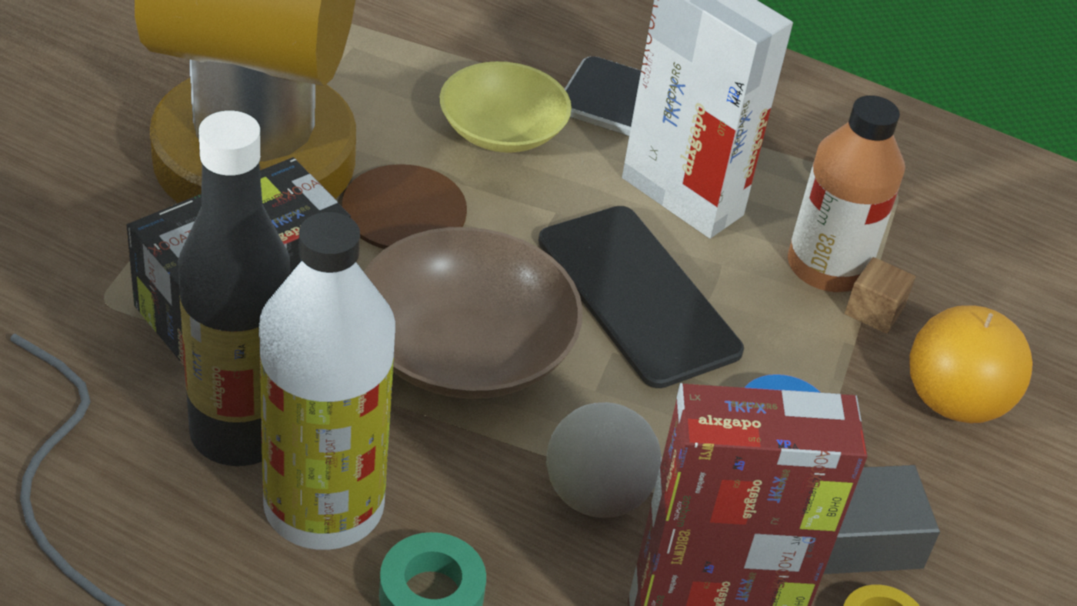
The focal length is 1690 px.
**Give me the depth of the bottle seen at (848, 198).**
about 1091 mm

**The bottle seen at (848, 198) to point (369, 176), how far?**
about 330 mm

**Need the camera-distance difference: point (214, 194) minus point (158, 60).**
about -387 mm

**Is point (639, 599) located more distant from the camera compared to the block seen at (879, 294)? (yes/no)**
no

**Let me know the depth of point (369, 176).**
about 1178 mm

